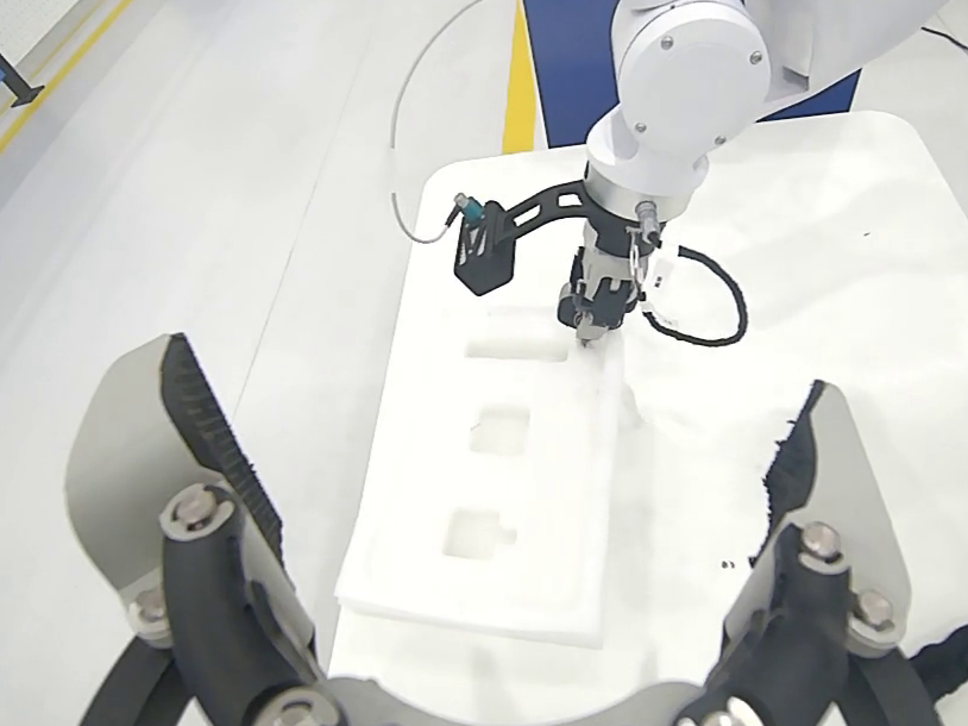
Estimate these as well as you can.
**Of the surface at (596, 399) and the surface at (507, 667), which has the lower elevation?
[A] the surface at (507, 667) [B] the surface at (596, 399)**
A

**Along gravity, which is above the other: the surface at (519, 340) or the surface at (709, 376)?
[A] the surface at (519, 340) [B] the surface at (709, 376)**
A

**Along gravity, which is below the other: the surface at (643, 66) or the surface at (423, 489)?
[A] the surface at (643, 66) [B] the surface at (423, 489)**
B

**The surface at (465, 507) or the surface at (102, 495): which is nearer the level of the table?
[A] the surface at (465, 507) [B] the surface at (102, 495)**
A

